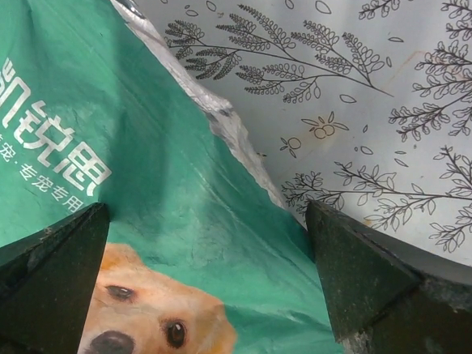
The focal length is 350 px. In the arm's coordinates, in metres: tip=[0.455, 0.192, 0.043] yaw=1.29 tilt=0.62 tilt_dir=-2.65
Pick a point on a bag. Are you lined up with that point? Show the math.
Bag: pixel (58, 126)
Where the gripper would land if lowered vertically: (207, 206)
Offset right in the picture ≈ -0.052 m
Offset up in the picture ≈ 0.036 m
Picture right, in the arm's axes = (cos(yaw), sin(yaw)) = (cos(1.29), sin(1.29)) = (0.277, 0.961)
Picture up, in the arm's axes = (-sin(yaw), cos(yaw)) = (-0.961, 0.277)
Move = offset right × picture right + offset up × picture up = -0.052 × (0.277, 0.961) + 0.036 × (-0.961, 0.277) = (-0.049, -0.040) m
Target = tip + move = (0.455, 0.192) + (-0.049, -0.040) = (0.406, 0.152) m
Length of the move = √((-0.049)² + (-0.040)²) = 0.063 m
Lined up (within 0.02 m)? 0.063 ≥ 0.02, so no
